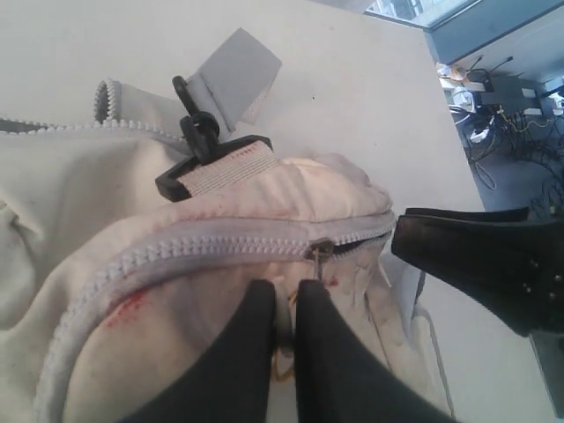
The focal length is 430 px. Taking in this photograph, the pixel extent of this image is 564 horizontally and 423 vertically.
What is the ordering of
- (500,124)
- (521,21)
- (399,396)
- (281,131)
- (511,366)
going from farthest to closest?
1. (500,124)
2. (521,21)
3. (511,366)
4. (281,131)
5. (399,396)

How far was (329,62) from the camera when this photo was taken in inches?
18.29

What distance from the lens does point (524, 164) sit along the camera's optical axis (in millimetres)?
2901

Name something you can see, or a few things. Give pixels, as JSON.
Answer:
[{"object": "grey zipper", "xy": [176, 250]}]

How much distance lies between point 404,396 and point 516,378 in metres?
0.534

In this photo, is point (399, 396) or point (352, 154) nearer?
point (399, 396)

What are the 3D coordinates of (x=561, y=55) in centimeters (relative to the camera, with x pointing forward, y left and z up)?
(258.0, -165.4, 80.3)

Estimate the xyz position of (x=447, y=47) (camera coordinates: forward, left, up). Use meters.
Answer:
(2.245, -0.852, 0.744)

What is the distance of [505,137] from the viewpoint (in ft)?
8.600

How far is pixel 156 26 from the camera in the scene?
1.109 feet

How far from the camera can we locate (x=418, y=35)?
2.019 ft

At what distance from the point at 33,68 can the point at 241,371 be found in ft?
0.916

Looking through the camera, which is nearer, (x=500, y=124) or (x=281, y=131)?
(x=281, y=131)

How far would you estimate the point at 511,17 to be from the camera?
1.976 m

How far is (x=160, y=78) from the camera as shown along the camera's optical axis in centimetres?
32.6

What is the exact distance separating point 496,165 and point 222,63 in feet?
8.873

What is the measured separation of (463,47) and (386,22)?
1859 millimetres

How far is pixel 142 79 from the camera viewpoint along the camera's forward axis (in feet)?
1.039
